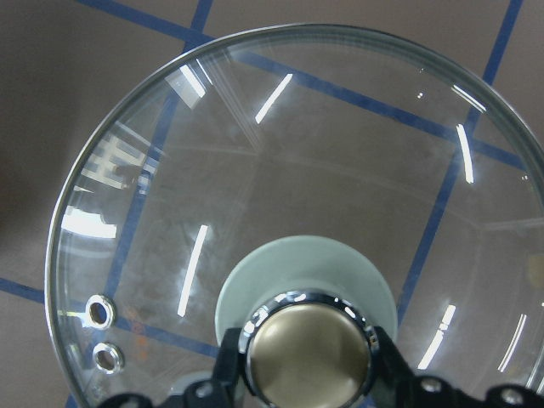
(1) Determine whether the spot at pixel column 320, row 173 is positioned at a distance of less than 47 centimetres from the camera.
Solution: Yep.
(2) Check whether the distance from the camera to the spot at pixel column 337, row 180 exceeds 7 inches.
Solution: Yep.
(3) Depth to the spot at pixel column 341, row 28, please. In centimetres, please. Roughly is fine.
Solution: Approx. 17 centimetres.
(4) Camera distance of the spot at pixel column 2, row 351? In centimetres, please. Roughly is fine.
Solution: Approx. 32 centimetres.
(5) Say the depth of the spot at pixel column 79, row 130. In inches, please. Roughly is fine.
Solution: Approx. 12 inches.
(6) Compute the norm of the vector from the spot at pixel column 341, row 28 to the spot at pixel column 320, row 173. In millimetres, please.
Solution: Approx. 140 millimetres.
